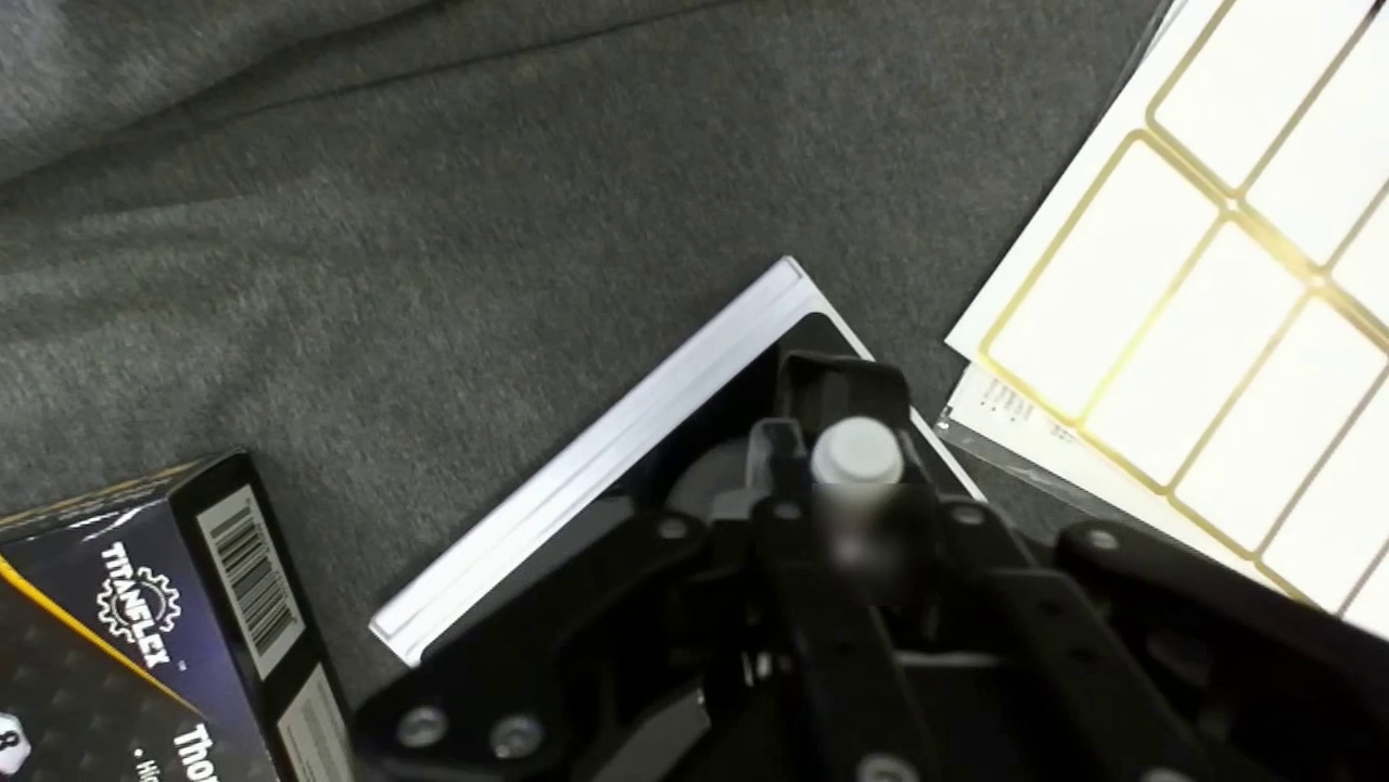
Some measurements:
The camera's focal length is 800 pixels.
Let's figure out how wide the marker is. Reply in plain English. Edge to edge, the marker spans 0.6 in.
